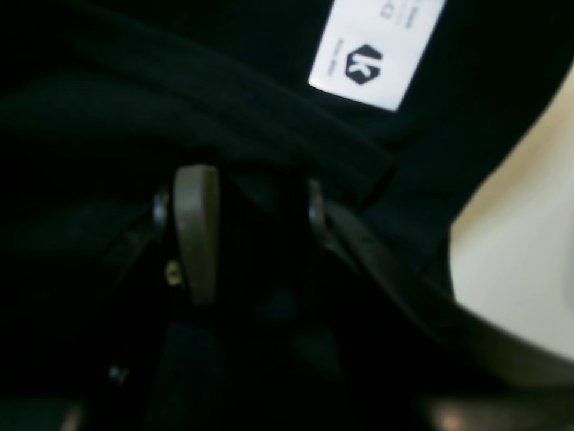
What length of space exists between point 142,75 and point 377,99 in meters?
0.08

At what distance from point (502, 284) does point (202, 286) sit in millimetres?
126

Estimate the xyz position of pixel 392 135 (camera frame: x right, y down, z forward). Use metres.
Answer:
(0.037, -0.028, 0.122)

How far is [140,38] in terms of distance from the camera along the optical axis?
0.337ft

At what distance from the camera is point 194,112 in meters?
0.11

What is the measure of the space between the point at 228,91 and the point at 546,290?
6.07 inches

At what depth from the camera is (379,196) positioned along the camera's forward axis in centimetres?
12.4

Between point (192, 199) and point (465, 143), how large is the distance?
3.86 inches

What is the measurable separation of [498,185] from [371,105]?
0.208 feet

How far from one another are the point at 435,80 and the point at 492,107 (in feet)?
0.07

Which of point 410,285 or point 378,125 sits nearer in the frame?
point 410,285

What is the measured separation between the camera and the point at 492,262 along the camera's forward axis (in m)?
0.14

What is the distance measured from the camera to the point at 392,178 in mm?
124

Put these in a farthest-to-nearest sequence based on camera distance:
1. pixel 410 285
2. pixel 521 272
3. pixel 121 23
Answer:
1. pixel 521 272
2. pixel 121 23
3. pixel 410 285

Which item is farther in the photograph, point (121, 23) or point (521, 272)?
point (521, 272)

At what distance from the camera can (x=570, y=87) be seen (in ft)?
0.46

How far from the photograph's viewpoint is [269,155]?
0.373 ft

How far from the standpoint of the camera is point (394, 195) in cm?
12.5

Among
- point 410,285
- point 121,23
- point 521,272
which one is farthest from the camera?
point 521,272

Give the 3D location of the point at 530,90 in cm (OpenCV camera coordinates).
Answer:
(8.3, -4.3, 12.2)

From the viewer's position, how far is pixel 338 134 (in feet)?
0.38

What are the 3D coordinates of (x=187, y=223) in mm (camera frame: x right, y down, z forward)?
(-27, 2, 87)

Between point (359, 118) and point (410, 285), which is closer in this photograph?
point (410, 285)
